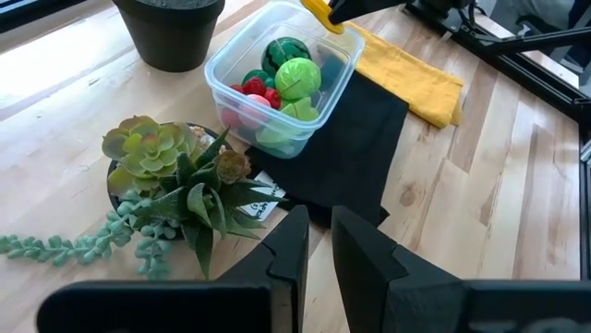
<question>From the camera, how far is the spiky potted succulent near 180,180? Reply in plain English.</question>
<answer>8.1 inches or so.</answer>
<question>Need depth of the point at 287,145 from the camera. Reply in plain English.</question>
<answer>About 11.9 inches from the camera.</answer>
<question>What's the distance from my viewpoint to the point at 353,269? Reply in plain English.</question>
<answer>Close to 3.2 inches.</answer>
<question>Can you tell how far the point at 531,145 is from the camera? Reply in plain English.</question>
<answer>The depth is 19.6 inches.</answer>
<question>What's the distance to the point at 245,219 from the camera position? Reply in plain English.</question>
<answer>7.6 inches from the camera.</answer>
